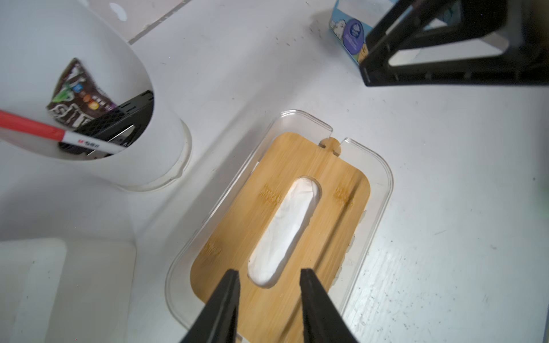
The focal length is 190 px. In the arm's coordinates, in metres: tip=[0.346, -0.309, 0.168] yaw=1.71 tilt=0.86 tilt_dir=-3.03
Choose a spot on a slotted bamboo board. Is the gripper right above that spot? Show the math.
Slotted bamboo board: pixel (269, 310)
Going straight down, the gripper lands at: (269, 266)
Error right in the image ≈ 0.000 m
Error up in the image ≈ -0.029 m
Image right, in the arm's axes = (cos(yaw), sin(yaw)) = (cos(1.71), sin(1.71)) = (-0.139, 0.990)
Image up, in the arm's axes = (-sin(yaw), cos(yaw)) = (-0.990, -0.139)
Move = error right × image right + error up × image up = 0.000 × (-0.139, 0.990) + (-0.029) × (-0.990, -0.139) = (0.029, 0.004) m
Goal = tip + move = (0.346, -0.309) + (0.029, 0.004) = (0.375, -0.305) m
Length of the move = √(0.029² + 0.004²) = 0.029 m
Lined up (within 0.02 m)? 0.029 ≥ 0.02, so no
